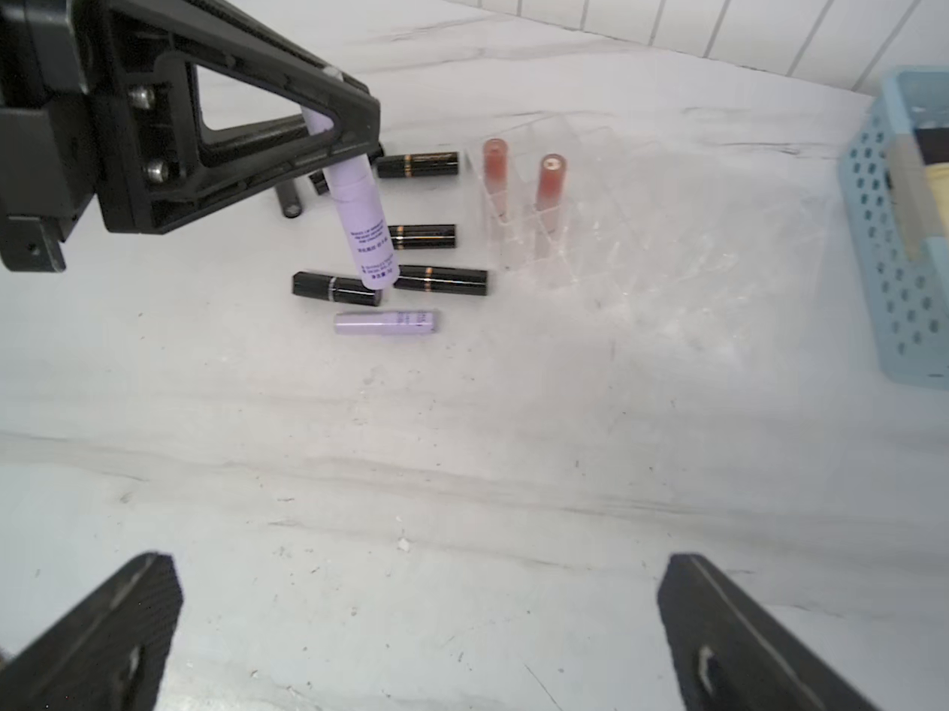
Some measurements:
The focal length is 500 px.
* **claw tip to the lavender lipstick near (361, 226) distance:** 0.156 meters
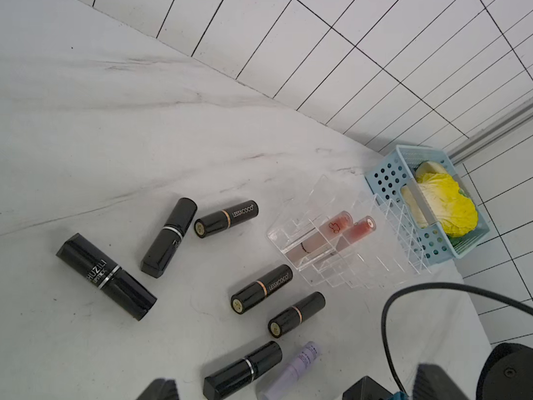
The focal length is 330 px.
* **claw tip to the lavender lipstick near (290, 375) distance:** 0.240 meters
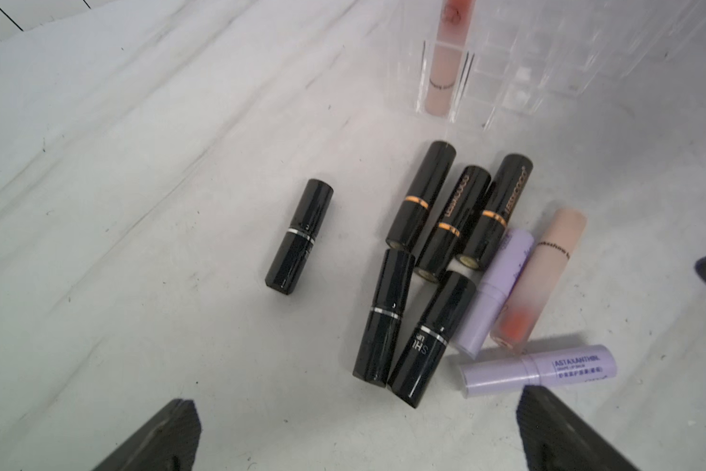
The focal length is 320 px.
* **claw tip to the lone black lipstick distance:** 0.126 meters
